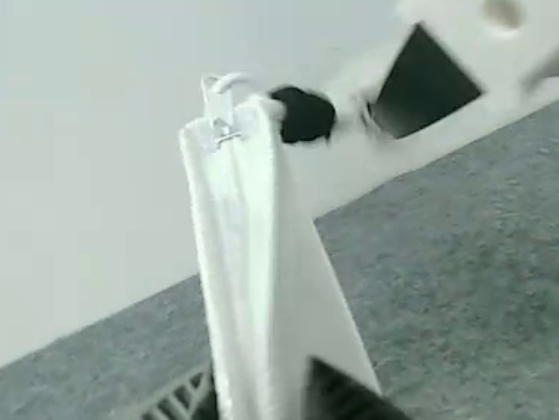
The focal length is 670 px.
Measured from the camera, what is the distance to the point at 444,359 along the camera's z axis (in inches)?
12.84

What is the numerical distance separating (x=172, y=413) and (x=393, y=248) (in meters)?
0.32

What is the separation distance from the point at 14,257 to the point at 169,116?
0.15 meters

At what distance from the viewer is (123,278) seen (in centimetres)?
53.0

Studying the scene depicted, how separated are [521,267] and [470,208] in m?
0.07

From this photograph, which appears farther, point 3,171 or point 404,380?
point 3,171

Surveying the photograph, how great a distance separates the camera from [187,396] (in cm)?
11.3

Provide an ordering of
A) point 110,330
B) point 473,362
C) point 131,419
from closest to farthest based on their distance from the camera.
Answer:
point 131,419, point 473,362, point 110,330

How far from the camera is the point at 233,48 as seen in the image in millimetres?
513

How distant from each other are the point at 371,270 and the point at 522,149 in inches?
6.00

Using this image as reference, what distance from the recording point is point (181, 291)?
457 mm

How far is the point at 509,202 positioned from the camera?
41.7cm

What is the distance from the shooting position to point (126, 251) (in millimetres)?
524

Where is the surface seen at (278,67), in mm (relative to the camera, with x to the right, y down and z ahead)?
(-1, -110, 531)

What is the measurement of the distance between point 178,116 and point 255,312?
15.77 inches

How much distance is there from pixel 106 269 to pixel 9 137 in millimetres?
120

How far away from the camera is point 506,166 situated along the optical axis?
0.45 m

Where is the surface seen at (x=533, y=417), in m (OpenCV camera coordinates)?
(0.111, 0.091, 0.286)

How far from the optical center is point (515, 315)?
1.106ft

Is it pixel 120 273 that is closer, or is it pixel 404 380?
pixel 404 380

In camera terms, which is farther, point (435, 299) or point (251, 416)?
point (435, 299)

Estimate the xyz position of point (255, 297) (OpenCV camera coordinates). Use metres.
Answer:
(-0.005, 0.017, 0.131)

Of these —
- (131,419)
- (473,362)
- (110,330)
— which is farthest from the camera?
(110,330)
